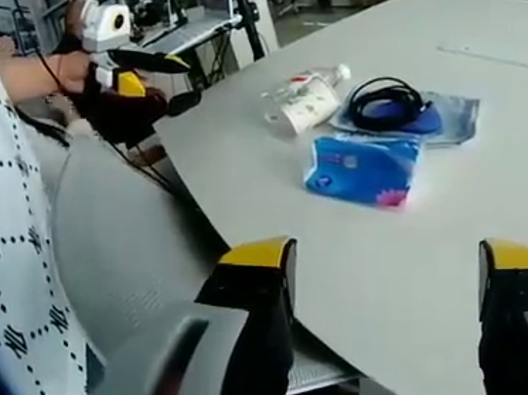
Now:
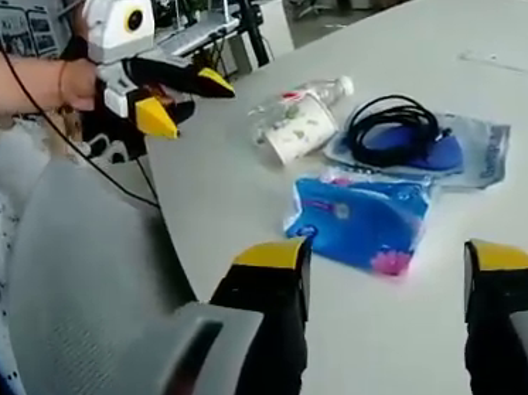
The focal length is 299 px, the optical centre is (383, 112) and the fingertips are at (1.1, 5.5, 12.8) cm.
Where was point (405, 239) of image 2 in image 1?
[402, 180]
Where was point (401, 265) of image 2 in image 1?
[400, 198]
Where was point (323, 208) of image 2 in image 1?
[335, 162]
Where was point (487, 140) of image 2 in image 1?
[461, 110]
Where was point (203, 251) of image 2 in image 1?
[229, 205]
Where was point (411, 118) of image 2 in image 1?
[399, 95]
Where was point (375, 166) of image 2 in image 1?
[373, 131]
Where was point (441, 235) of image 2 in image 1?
[429, 178]
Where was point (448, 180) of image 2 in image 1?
[431, 139]
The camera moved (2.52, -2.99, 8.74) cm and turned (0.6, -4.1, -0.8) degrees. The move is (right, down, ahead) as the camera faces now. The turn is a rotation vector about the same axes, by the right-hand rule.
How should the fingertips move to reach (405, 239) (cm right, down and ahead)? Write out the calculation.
Match in image 1: (402, 180)
Lens distortion: too large to triangulate
Estimated depth ≈ 23.7 cm
Right of the camera ≈ 1.9 cm
Down from the camera ≈ 10.8 cm
Offset = (right, down, depth) - fingertips = (1.9, 10.8, 23.7) - (1.1, 5.5, 12.8) = (0.8, 5.3, 10.9) cm
Would closing now pinch that exact spot? no
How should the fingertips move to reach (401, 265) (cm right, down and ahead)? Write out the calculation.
Match in image 1: (400, 198)
Lens distortion: too large to triangulate
Estimated depth ≈ 22.2 cm
Right of the camera ≈ 1.5 cm
Down from the camera ≈ 12.5 cm
Offset = (right, down, depth) - fingertips = (1.5, 12.5, 22.2) - (1.1, 5.5, 12.8) = (0.4, 7.0, 9.4) cm
Would closing now pinch that exact spot? no
